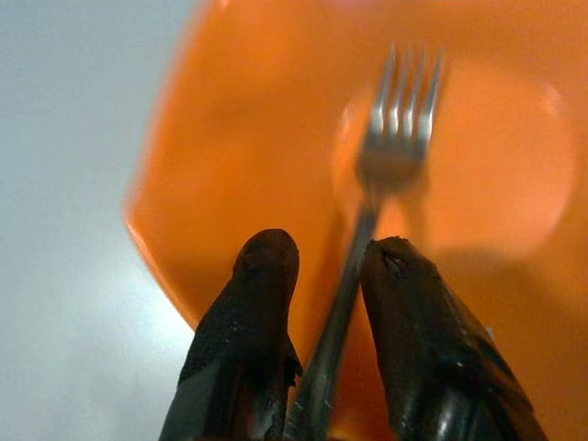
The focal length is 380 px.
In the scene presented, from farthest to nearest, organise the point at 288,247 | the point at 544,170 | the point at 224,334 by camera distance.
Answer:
the point at 544,170, the point at 288,247, the point at 224,334

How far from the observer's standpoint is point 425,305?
6.7 cm

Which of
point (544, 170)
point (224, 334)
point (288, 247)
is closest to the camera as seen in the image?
point (224, 334)

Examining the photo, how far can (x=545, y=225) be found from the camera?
136 mm

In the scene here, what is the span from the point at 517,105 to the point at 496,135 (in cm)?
1.2

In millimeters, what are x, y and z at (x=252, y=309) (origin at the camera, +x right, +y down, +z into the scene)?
(-8, 16, 67)

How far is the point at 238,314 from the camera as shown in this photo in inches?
2.61

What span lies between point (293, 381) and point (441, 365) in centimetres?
3.1

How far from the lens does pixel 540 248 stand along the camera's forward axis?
0.134m

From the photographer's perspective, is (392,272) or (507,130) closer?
(392,272)

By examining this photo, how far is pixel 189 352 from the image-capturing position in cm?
6.5

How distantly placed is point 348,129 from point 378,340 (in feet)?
0.289

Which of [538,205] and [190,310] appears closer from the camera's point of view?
[190,310]

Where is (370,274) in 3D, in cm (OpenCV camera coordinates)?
(1.7, 1.2, 8.7)

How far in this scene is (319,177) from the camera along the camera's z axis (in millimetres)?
138

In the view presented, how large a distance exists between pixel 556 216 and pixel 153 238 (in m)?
0.138

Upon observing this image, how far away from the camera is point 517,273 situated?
0.132 m

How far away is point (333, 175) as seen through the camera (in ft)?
0.457

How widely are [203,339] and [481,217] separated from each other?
0.119 m

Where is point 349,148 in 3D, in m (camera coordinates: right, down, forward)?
(0.020, -0.027, 0.141)

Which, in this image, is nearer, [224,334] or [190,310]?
[224,334]

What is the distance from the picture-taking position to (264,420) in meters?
0.062

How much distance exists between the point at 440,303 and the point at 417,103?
96mm
